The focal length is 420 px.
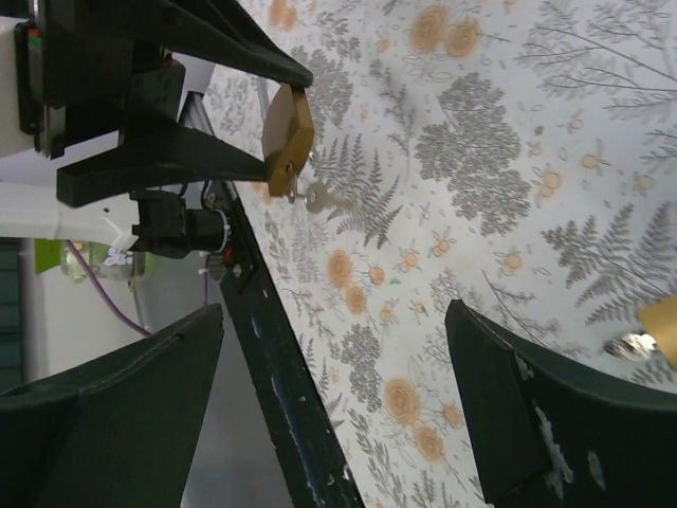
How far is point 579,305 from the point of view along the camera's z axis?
0.261 m

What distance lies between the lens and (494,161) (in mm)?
307

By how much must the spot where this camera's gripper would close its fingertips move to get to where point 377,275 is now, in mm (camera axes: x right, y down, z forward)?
(38, -3, 249)

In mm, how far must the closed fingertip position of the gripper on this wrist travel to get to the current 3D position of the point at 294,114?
125

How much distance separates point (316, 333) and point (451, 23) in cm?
32.9

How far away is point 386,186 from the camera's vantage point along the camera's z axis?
39.0 cm

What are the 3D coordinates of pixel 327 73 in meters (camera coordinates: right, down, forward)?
(-0.013, -0.206, 0.460)

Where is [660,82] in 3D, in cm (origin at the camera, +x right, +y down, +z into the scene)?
(18.0, -9.9, 23.0)

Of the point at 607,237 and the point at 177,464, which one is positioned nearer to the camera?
the point at 177,464

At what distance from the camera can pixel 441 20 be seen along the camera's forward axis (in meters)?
0.344

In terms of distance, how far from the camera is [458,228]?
1.083 feet

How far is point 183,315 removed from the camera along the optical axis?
0.797 m

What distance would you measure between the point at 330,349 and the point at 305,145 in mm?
276

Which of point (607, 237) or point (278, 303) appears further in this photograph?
point (278, 303)

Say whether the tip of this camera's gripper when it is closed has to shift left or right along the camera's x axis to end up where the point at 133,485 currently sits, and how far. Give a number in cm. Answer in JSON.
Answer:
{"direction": "left", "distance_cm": 4.1}

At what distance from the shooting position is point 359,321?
0.417m

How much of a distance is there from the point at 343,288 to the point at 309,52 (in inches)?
11.09

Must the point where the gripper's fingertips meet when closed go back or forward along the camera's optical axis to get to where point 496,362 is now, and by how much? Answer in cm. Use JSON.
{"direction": "back", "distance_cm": 4.7}

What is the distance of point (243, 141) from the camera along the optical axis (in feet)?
2.000

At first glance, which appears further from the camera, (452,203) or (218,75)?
(218,75)

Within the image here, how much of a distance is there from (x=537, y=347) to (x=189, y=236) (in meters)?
0.543

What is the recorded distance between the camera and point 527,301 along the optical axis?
0.287m

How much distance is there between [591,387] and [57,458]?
0.294 ft

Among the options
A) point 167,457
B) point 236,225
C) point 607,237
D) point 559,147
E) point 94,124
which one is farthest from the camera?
point 236,225

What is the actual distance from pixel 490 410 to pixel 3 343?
141.4cm

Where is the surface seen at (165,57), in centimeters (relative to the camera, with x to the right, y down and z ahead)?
(-10.3, -11.9, 24.5)

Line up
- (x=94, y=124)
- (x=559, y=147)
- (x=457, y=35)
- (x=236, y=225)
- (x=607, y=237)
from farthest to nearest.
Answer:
(x=236, y=225) → (x=457, y=35) → (x=559, y=147) → (x=607, y=237) → (x=94, y=124)
